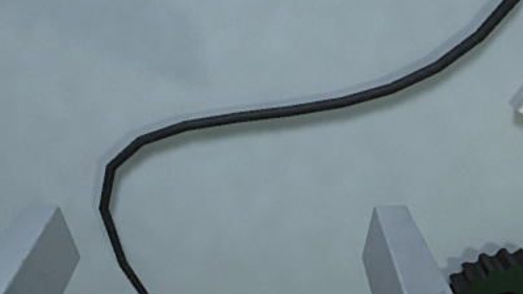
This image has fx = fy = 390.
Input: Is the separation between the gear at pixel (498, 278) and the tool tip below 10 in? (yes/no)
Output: yes
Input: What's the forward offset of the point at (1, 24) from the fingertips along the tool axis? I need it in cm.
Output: 5.0 cm
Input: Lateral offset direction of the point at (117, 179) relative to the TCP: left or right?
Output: left
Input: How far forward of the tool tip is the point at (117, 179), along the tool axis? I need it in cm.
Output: 4.8 cm
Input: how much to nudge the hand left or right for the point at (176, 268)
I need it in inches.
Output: left 1.1 in
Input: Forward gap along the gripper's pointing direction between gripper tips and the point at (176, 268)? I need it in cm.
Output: 4.5 cm
